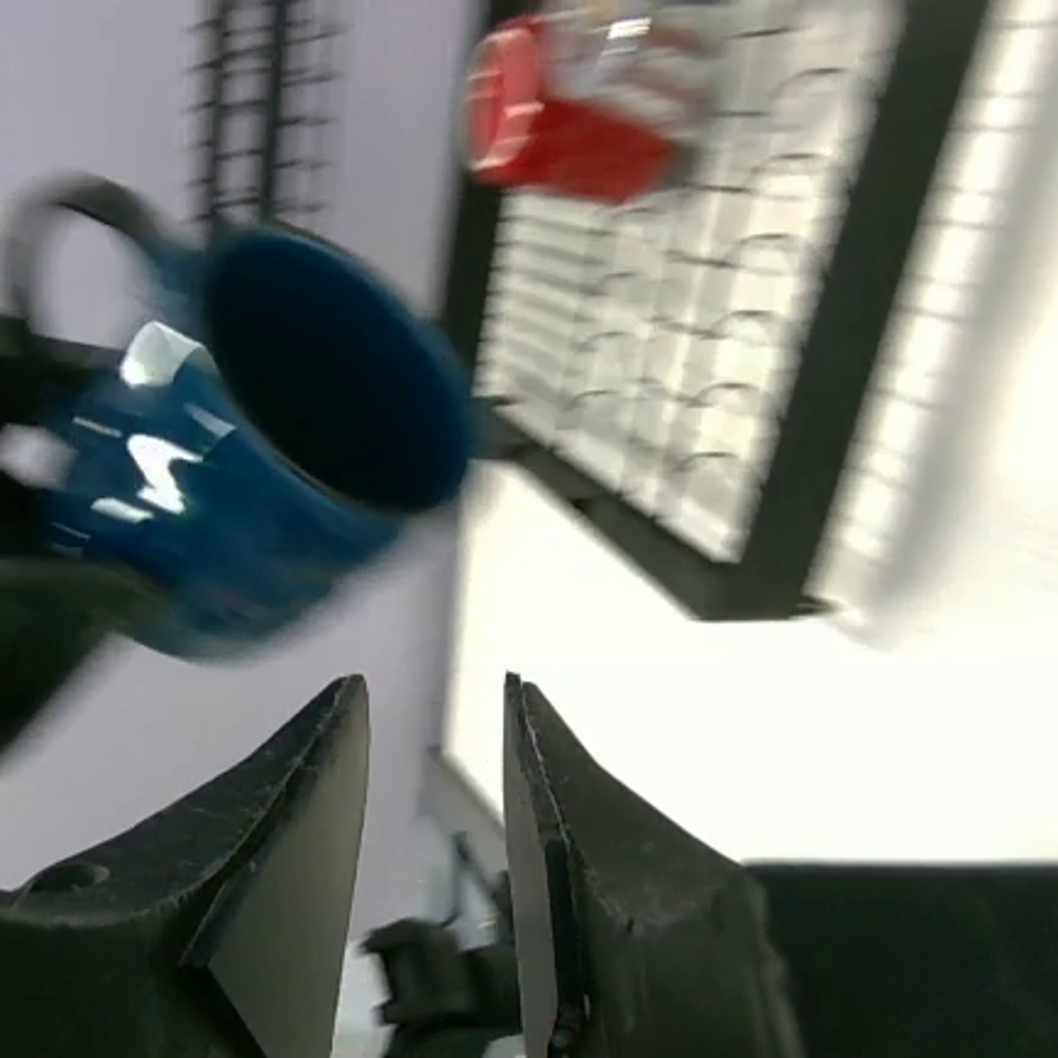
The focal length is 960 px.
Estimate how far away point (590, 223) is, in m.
0.60
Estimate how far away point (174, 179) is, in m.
0.73
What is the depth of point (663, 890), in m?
0.07
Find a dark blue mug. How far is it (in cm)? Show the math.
Position in the image: (309, 414)
Opposite edges: (44, 502), (352, 262)
Size in the image = √((352 - 44)² + (502 - 262)²) = 390 px
Actual size ≈ 9.8 cm
Depth = focal length · actual size / size in the image = 960 · 9.8 / 390 = 24.1 cm
